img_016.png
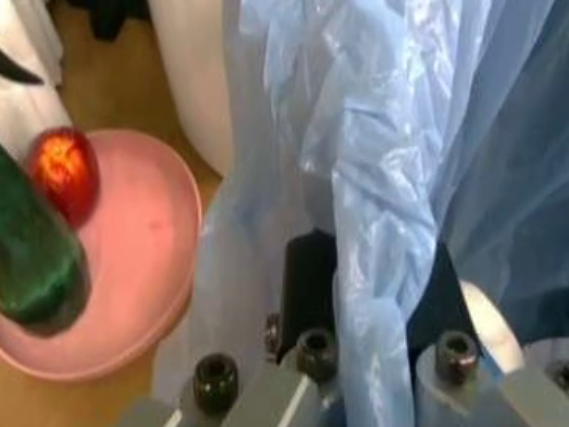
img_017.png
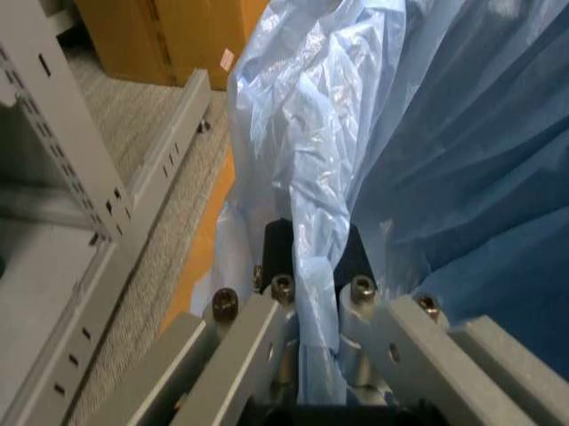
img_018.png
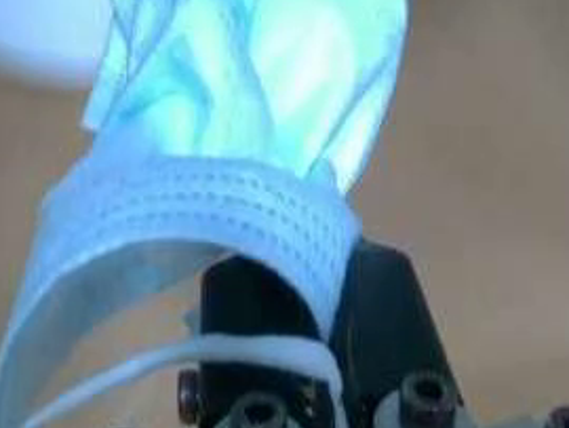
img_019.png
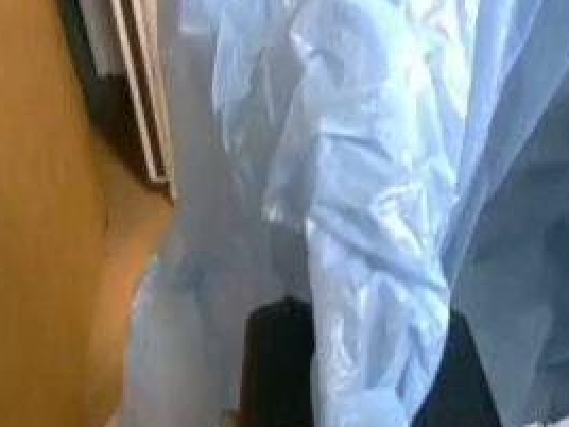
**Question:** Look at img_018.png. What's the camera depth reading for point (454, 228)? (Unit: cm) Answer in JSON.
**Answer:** {"answer_cm": 39.2}

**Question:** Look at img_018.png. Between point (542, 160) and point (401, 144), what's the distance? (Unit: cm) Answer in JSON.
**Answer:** {"answer_cm": 8.4}

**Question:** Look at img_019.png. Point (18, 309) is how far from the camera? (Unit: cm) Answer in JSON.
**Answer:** {"answer_cm": 40.5}

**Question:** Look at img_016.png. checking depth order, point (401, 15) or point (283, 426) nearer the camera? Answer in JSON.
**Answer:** {"answer": "point (283, 426)"}

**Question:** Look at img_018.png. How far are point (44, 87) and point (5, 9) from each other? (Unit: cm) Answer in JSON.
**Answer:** {"answer_cm": 5.3}

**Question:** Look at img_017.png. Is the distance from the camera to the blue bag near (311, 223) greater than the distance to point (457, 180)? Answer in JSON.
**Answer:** {"answer": false}

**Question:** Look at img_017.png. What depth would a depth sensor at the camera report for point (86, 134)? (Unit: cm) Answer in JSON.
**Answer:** {"answer_cm": 43.3}

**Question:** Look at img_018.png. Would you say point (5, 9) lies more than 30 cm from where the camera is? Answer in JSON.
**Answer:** {"answer": true}

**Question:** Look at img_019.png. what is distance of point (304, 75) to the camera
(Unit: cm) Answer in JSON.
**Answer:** {"answer_cm": 10.8}

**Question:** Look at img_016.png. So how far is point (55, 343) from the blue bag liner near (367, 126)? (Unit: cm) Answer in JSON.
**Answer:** {"answer_cm": 44.8}

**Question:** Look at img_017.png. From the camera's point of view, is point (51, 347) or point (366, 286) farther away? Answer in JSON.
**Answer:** {"answer": "point (51, 347)"}

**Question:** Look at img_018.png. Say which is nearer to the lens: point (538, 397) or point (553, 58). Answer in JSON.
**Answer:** {"answer": "point (538, 397)"}

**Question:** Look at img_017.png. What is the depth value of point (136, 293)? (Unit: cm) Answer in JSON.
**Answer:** {"answer_cm": 53.8}

